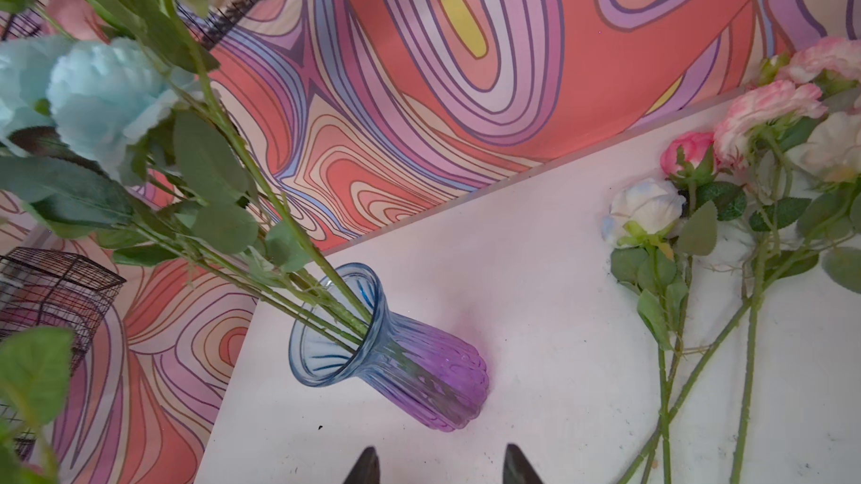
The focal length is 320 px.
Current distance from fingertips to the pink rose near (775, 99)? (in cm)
43.7
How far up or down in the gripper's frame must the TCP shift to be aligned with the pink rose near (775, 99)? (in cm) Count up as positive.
9.7
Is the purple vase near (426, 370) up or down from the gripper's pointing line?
down
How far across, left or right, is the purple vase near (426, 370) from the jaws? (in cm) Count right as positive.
-0.5
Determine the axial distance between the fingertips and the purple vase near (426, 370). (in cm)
17.8
